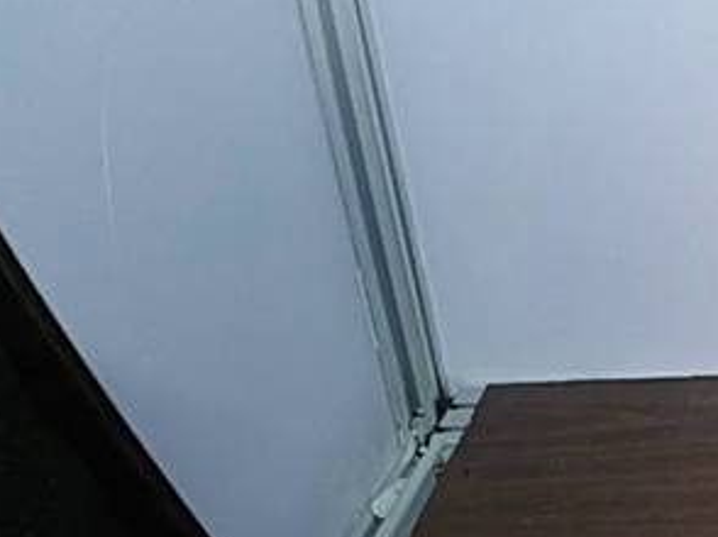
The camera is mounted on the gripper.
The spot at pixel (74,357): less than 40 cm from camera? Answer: Yes.
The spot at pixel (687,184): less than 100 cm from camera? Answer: Yes.
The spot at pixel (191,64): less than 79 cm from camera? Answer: Yes.
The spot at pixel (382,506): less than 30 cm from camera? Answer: No.
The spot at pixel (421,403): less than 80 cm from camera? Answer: Yes.
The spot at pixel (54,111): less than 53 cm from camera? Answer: Yes.
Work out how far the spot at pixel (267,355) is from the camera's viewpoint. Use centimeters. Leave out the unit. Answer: 41.1
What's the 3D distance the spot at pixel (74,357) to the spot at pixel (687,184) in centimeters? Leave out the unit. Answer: 37.4
